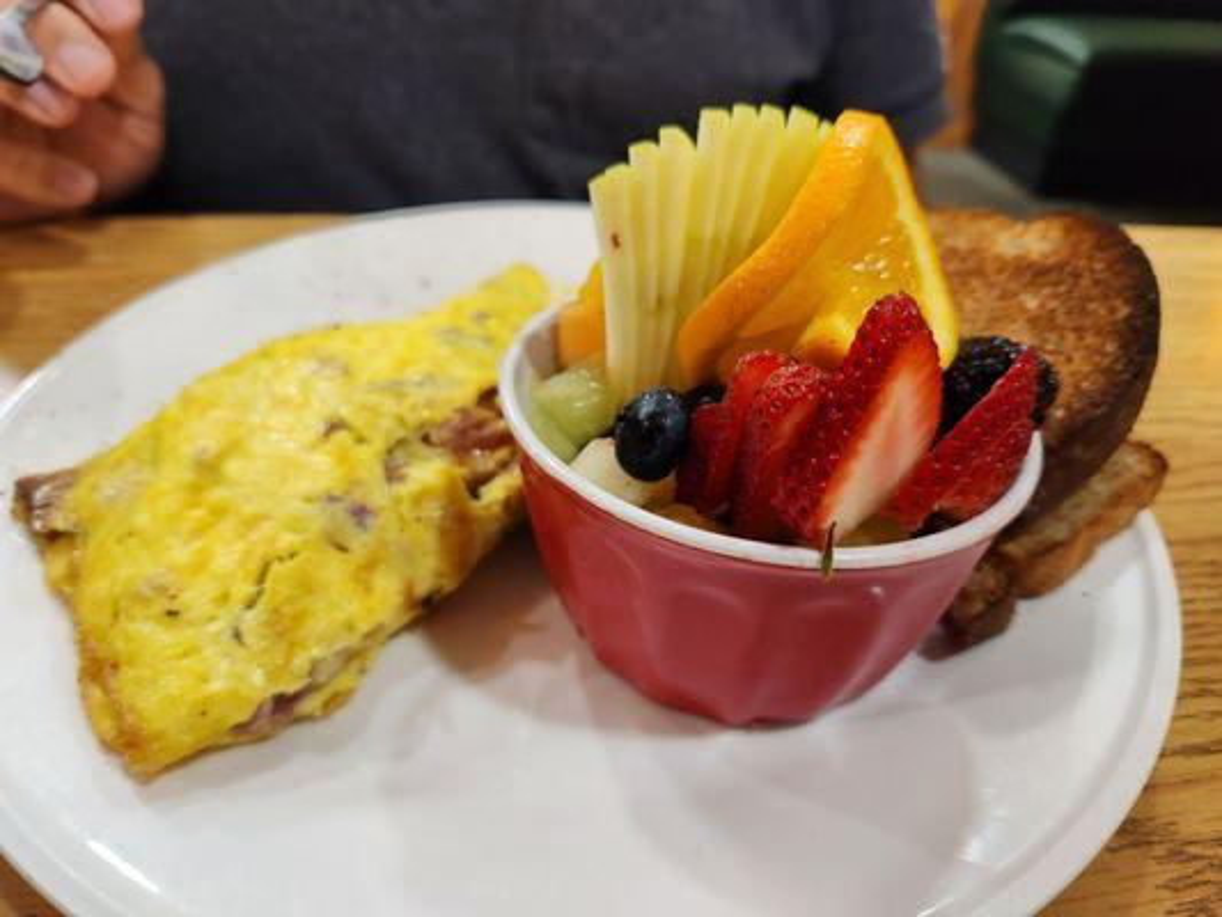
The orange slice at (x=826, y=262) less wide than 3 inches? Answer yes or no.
Yes.
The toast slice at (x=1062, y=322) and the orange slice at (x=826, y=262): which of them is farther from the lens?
toast slice
